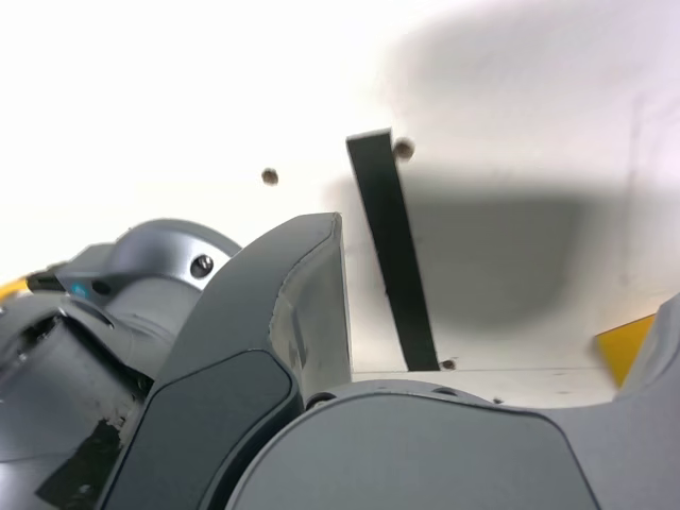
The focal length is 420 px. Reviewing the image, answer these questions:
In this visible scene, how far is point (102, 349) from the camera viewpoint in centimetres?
15.9

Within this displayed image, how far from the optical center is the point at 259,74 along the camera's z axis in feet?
0.57

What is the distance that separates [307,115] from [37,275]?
207 mm

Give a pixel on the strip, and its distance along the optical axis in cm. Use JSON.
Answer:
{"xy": [392, 254], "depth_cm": 21.0}

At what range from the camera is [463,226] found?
0.19m

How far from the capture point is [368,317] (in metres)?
0.24

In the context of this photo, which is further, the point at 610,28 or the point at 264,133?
the point at 264,133

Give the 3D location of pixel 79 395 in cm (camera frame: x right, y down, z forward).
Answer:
(-9.4, 5.1, 15.0)

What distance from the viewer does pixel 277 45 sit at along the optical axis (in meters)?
0.16

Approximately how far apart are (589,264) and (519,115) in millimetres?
80

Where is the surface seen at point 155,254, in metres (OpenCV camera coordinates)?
(-0.095, -0.001, 0.218)

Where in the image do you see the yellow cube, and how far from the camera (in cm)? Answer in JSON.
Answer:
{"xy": [628, 344], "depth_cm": 20.8}

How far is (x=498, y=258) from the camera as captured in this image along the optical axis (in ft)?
0.65

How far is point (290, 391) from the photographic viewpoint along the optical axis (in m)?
0.07

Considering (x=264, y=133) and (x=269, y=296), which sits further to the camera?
(x=264, y=133)

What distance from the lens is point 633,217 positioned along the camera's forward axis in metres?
0.17

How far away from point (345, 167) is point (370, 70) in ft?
0.14

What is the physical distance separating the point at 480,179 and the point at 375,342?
0.12 metres

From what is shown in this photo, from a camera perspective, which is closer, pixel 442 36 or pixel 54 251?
pixel 442 36
